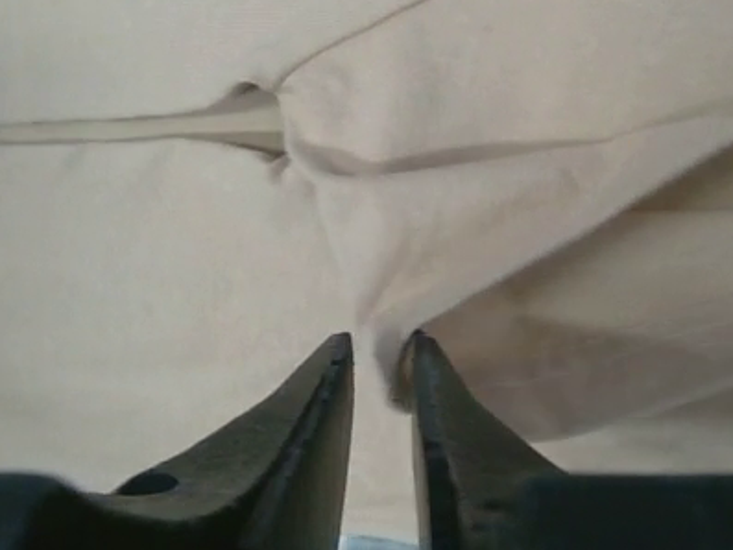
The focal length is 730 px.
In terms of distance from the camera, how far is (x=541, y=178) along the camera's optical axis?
16.2cm

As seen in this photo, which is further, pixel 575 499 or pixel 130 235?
pixel 130 235

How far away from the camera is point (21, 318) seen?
10.08 inches

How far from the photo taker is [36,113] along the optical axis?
0.770ft

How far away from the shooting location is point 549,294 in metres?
0.17

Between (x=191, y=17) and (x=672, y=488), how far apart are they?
20.3cm

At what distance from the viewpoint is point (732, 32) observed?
15.8 cm

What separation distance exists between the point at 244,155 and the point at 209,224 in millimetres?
24

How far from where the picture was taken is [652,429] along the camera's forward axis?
6.89 inches

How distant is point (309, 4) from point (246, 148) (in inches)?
1.72

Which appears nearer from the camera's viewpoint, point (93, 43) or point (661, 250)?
point (661, 250)

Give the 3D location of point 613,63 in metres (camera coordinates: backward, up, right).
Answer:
(-0.169, 0.050, 0.059)

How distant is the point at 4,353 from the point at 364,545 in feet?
0.47

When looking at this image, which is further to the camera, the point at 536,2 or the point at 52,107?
the point at 52,107

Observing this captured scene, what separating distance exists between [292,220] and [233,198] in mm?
20

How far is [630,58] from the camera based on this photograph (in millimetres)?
167

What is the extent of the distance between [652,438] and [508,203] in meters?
0.07

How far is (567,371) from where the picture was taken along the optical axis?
0.563 feet

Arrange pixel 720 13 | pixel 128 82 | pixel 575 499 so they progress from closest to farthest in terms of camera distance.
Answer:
pixel 575 499 → pixel 720 13 → pixel 128 82

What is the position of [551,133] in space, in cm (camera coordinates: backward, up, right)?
(-17.7, 3.5, 4.6)

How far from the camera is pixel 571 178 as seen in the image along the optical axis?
0.527ft

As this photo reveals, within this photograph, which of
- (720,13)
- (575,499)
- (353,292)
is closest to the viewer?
(575,499)

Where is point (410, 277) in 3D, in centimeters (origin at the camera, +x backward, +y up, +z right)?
(-17.5, -0.1, 1.1)
